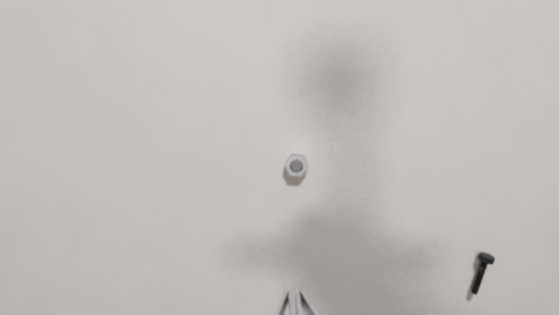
- Find the distance between the bolt at (484, 263) and the camera.
Options: 0.257 meters | 0.077 meters | 0.042 meters | 0.140 meters
- 0.257 meters
- What distance separates the nut at (296, 171) from the camera?
Options: 0.250 meters | 0.857 meters | 1.588 meters | 0.463 meters
- 0.250 meters
- The spot at (470, 55) is how far from the camera?
Options: 0.235 meters | 0.435 meters
- 0.235 meters
- Work out how far the spot at (363, 298) is from the camera's viewpoint.
Options: 0.490 meters | 1.582 meters | 0.273 meters | 0.881 meters
- 0.273 meters
